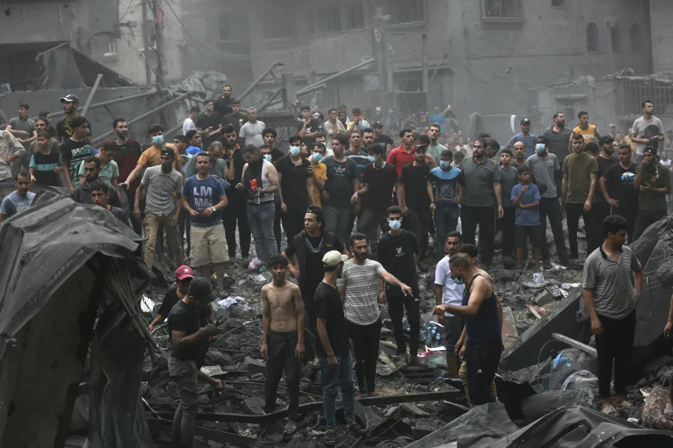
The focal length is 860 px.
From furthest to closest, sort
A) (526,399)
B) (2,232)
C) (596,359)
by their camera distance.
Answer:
(596,359) → (526,399) → (2,232)

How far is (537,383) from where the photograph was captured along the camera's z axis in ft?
32.8

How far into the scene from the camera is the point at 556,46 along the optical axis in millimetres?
35312

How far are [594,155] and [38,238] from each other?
10.8 m

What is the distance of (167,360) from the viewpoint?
9.95 meters

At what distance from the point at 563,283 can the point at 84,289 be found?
9.80 meters

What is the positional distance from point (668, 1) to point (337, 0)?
13466 millimetres

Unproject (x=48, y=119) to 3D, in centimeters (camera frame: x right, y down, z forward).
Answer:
(-483, -175, 1438)

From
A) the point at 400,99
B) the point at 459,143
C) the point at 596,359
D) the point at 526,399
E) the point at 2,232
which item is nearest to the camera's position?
the point at 2,232

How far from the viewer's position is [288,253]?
10.4 meters

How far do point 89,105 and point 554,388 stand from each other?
40.1ft

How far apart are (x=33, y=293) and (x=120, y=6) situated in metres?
35.5

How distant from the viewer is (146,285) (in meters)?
6.21

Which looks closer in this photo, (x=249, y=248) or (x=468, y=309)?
(x=468, y=309)

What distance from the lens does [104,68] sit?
21.4m

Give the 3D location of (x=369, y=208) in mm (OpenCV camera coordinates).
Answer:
(535, -253, 13789)

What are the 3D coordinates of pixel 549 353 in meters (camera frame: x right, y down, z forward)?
(2.69, 1.63, 10.80)

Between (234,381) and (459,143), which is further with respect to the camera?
(459,143)

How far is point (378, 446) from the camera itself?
8711 mm

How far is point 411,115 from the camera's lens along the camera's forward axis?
32.4 metres

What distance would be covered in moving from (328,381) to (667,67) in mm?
30976

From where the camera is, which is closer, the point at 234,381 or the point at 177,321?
the point at 177,321

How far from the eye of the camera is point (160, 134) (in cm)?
1272
